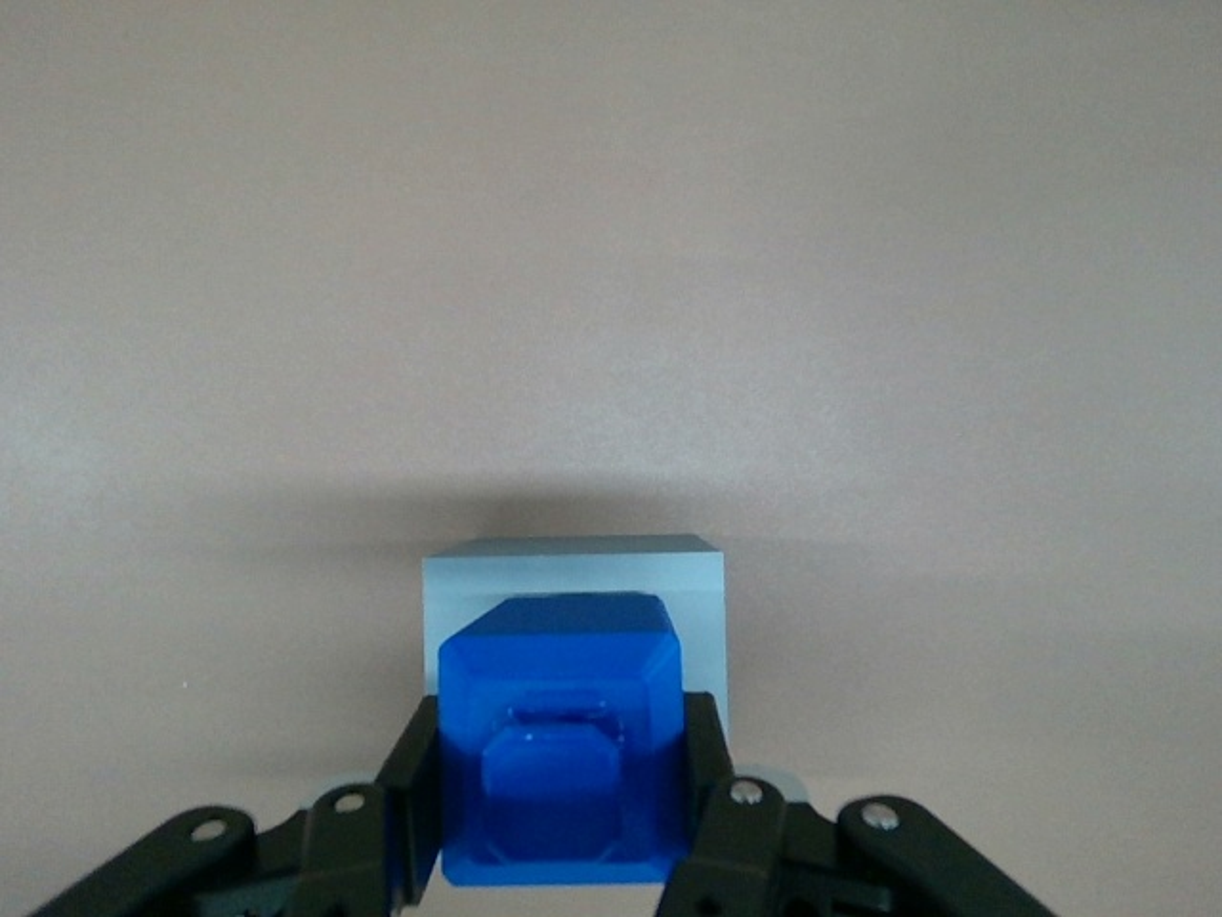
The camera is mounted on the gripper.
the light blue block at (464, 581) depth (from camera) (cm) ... 19.9
